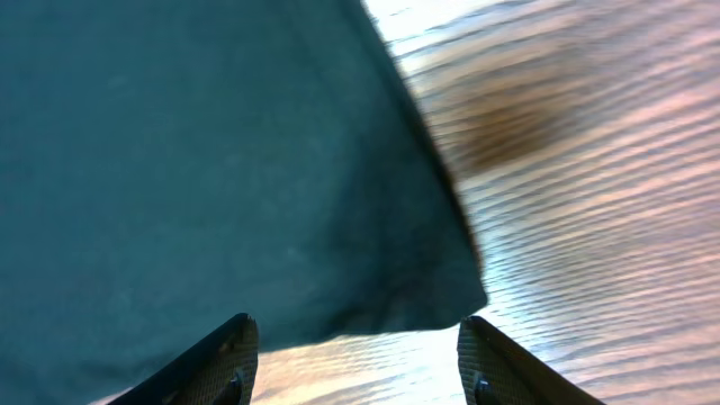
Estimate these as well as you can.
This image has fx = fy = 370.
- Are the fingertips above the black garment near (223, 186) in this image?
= no
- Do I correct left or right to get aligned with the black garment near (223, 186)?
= left
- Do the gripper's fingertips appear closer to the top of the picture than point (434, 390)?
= yes
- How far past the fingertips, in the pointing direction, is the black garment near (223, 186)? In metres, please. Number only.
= 0.069
